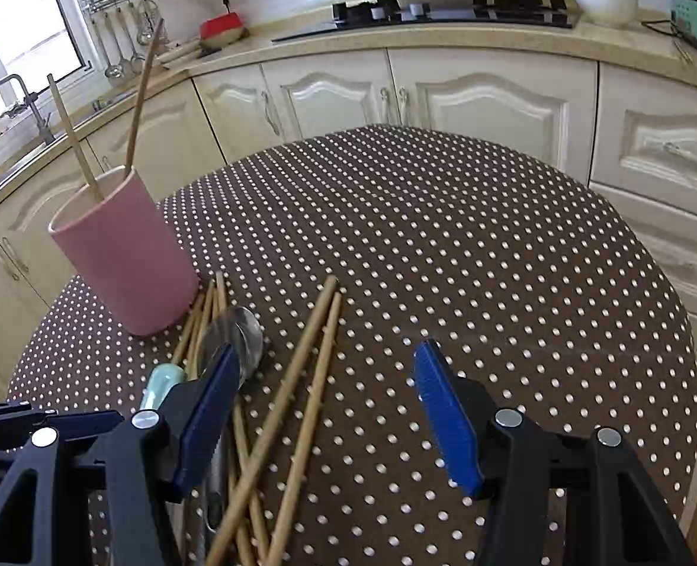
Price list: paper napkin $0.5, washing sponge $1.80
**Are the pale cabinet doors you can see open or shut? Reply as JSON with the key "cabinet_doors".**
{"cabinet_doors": "shut"}

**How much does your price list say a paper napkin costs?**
$0.5

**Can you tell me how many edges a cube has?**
12 edges

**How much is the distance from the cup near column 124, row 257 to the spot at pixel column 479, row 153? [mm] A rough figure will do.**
327 mm

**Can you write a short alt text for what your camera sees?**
Two blue-padded robot grippers reach over a dotted kitchen table with chopsticks, a spoon and a pink holder.

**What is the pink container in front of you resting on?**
It is resting on a table covered with a dark brown cloth with white dots.

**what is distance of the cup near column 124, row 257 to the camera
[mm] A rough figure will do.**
213 mm

